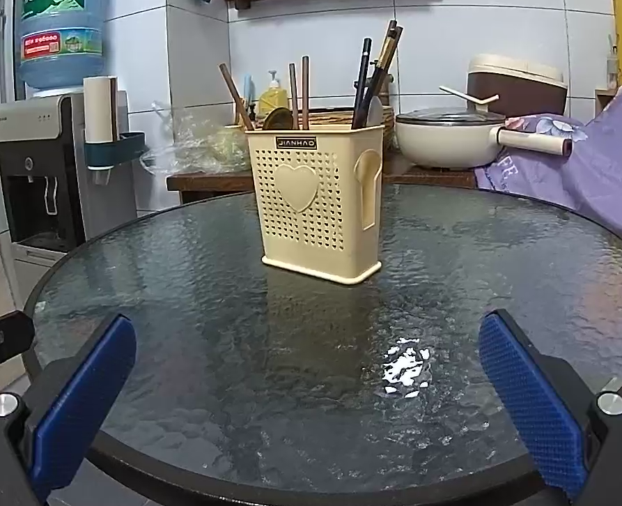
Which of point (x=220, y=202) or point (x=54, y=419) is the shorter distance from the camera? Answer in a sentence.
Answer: Point (x=54, y=419) sits closer.
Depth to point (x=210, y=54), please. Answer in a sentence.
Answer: The depth is 1269 mm.
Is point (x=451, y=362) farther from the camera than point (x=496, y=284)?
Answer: Nope
